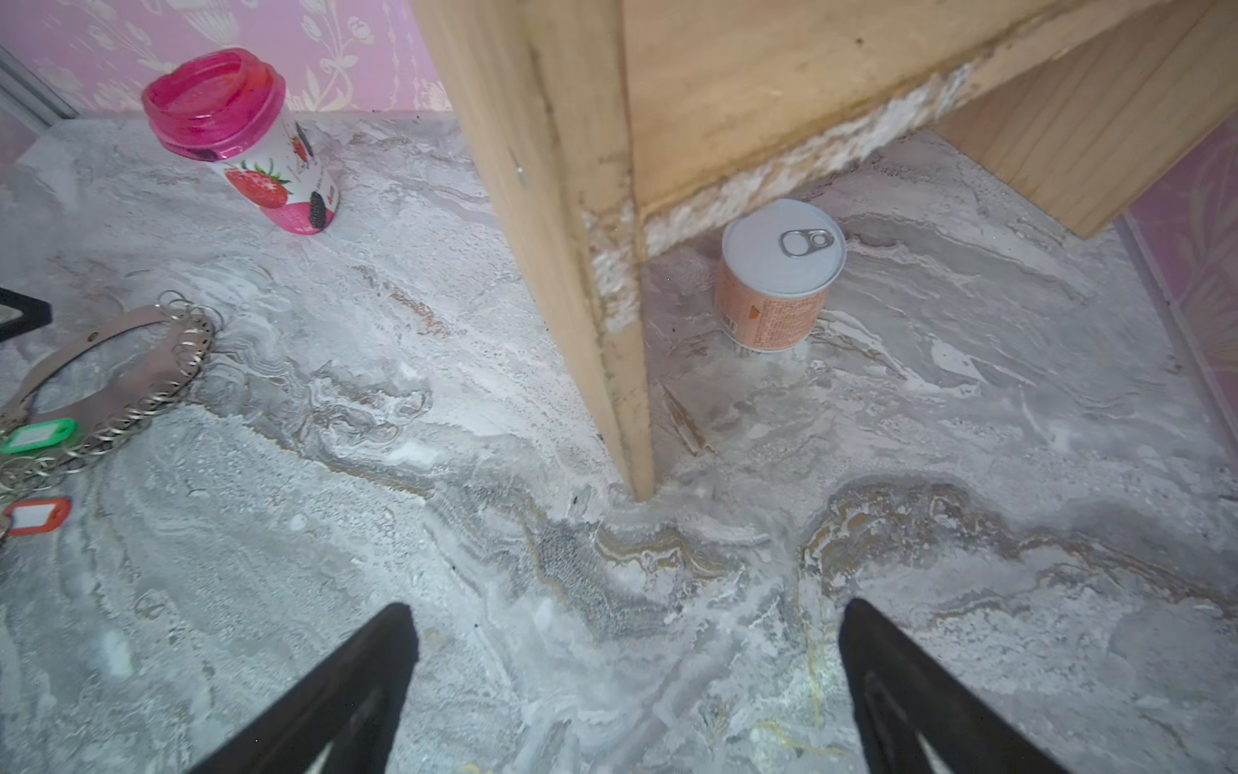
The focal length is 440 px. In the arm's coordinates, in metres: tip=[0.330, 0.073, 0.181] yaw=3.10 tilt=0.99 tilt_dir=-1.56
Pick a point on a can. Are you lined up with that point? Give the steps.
Can: at (777, 275)
Where the gripper would land if lowered vertically: (646, 634)
Offset right in the image ≈ 0.090 m
Offset up in the image ≈ 0.178 m
Image right, in the arm's axes = (cos(yaw), sin(yaw)) = (cos(3.10), sin(3.10)) = (-0.999, 0.042)
Image up, in the arm's axes = (-sin(yaw), cos(yaw)) = (-0.042, -0.999)
Move = offset right × image right + offset up × image up = 0.090 × (-0.999, 0.042) + 0.178 × (-0.042, -0.999) = (-0.097, -0.174) m
Goal = tip + move = (0.330, 0.073) + (-0.097, -0.174) = (0.233, -0.101) m
Length of the move = √((-0.097)² + (-0.174)²) = 0.199 m
Lined up (within 0.02 m)? 0.199 ≥ 0.02, so no
